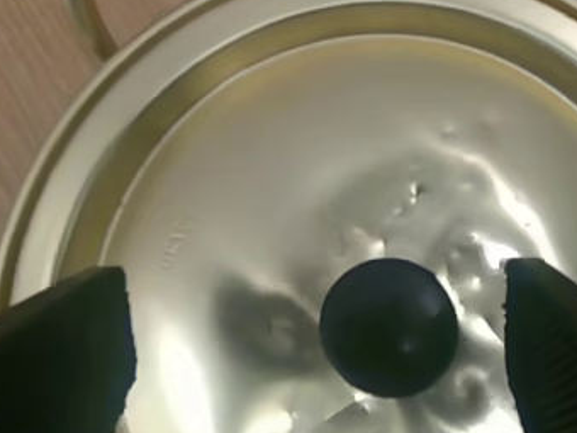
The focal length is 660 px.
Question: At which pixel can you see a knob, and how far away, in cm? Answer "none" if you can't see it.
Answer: (386, 326), 12 cm

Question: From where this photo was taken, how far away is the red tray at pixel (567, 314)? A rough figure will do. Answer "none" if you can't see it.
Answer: none

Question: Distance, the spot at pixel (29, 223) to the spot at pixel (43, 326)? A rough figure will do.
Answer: 6 cm

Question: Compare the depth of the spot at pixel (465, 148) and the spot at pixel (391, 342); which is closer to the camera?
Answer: the spot at pixel (391, 342)

